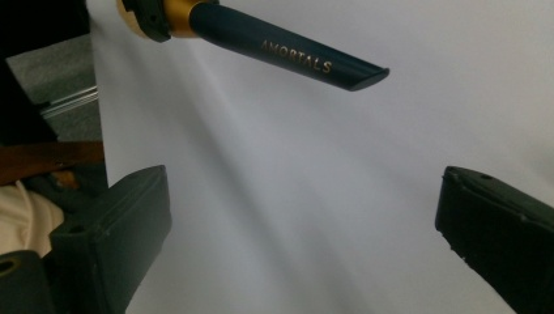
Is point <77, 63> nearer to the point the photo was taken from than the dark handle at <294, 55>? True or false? False.
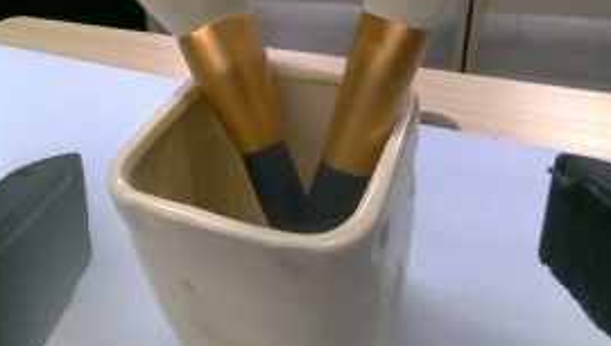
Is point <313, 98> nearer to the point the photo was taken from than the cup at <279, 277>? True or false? False.
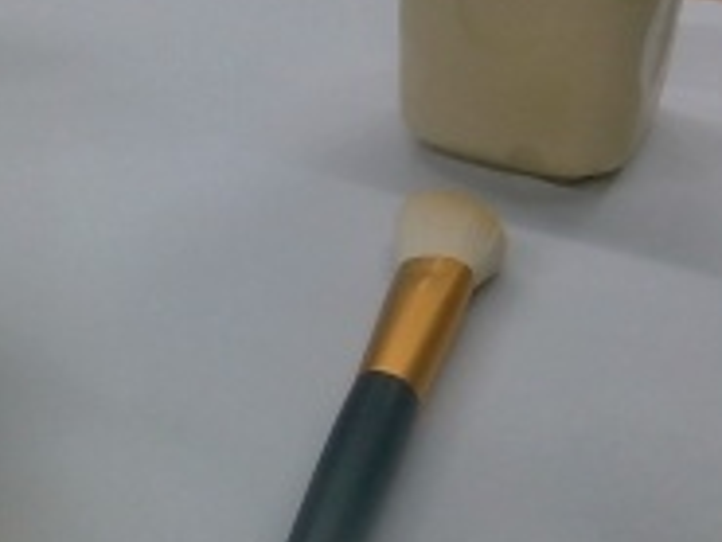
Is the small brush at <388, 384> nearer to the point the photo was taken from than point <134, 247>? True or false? True.
